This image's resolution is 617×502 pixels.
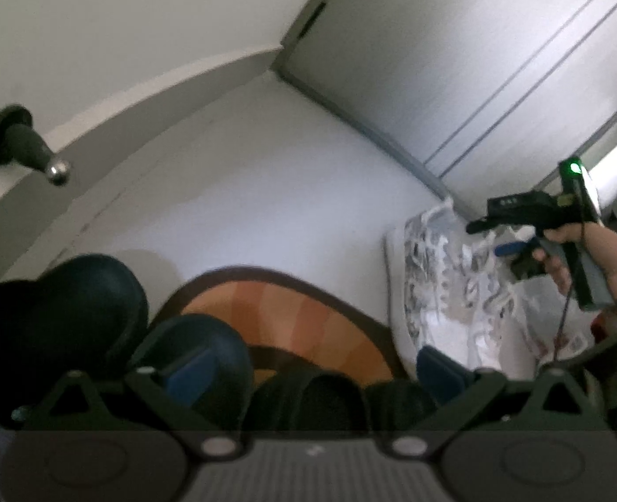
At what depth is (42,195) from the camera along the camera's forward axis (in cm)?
19.4

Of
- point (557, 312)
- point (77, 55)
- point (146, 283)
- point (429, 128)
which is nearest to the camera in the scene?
point (77, 55)

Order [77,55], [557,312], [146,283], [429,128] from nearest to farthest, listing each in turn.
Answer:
1. [77,55]
2. [146,283]
3. [557,312]
4. [429,128]

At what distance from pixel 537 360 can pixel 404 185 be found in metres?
0.538

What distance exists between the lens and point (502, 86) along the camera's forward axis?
569mm

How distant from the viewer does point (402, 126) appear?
720 millimetres

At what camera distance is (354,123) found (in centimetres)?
73.3

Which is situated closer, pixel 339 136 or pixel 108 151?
pixel 108 151

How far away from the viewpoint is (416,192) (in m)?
0.707

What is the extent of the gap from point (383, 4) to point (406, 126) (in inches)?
12.14

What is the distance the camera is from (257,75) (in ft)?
2.092

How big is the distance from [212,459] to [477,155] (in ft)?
2.746

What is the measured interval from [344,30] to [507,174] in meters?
0.535

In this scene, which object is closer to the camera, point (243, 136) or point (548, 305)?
point (243, 136)

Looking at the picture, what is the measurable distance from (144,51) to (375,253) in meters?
0.389

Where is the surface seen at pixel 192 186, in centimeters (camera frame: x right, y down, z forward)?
(-13.0, -7.3, 34.0)

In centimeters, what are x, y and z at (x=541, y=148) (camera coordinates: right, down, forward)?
(58.2, -26.7, 62.1)

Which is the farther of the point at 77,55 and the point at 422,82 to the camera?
the point at 422,82

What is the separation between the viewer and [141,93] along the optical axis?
0.893 feet

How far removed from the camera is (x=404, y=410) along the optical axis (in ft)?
0.770

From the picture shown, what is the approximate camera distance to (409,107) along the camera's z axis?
684 mm

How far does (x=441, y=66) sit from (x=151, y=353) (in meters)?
0.754

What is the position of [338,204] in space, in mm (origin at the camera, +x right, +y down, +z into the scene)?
(45, -70, 480)
